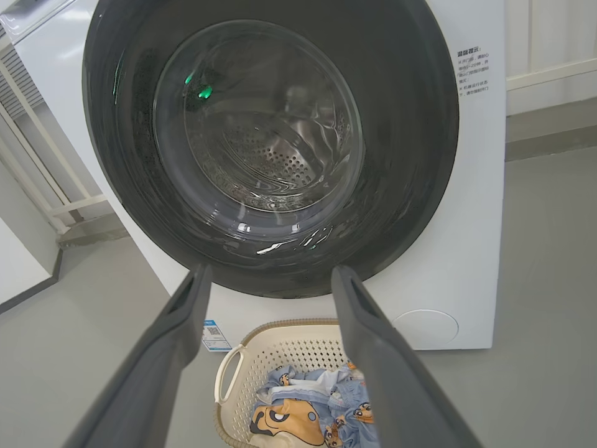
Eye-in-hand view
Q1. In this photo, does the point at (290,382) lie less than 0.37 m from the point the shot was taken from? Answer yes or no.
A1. no

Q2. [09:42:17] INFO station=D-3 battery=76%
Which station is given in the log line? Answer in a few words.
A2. Station D-3

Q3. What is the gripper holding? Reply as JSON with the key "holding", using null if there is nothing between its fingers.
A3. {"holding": null}

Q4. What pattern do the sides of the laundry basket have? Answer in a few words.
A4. Rows of small holes

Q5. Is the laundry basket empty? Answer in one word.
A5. No

